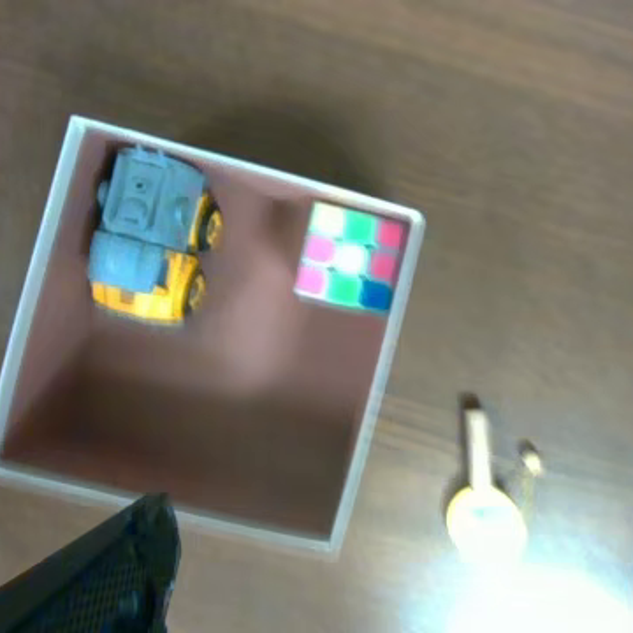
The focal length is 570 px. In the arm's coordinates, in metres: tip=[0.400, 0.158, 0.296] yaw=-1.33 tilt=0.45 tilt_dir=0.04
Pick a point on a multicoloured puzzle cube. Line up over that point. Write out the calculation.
Multicoloured puzzle cube: at (354, 240)
Spot straight below the gripper: (353, 371)
Offset right in the image ≈ -0.001 m
Offset up in the image ≈ 0.084 m
Image right, in the arm's axes = (cos(yaw), sin(yaw)) = (cos(-1.33), sin(-1.33)) = (0.238, -0.971)
Image up, in the arm's axes = (-sin(yaw), cos(yaw)) = (0.971, 0.238)
Move = offset right × image right + offset up × image up = -0.001 × (0.238, -0.971) + 0.084 × (0.971, 0.238) = (0.081, 0.021) m
Goal = tip + move = (0.400, 0.158) + (0.081, 0.021) = (0.481, 0.179) m
Distance to move = √(0.081² + 0.021²) = 0.084 m
Already lined up (within 0.02 m)? 0.084 ≥ 0.02, so no
